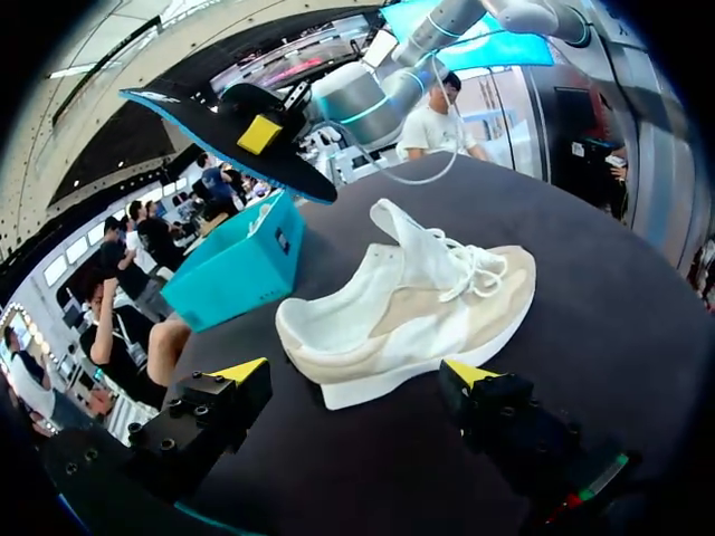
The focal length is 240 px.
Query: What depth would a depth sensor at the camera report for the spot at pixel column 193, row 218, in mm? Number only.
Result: 2394
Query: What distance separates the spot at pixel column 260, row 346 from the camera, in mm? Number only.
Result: 357
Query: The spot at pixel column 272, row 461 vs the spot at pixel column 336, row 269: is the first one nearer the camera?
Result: yes
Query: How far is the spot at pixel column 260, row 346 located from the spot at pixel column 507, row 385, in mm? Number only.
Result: 370
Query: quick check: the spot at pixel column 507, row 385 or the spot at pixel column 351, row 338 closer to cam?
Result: spot at pixel column 507, row 385
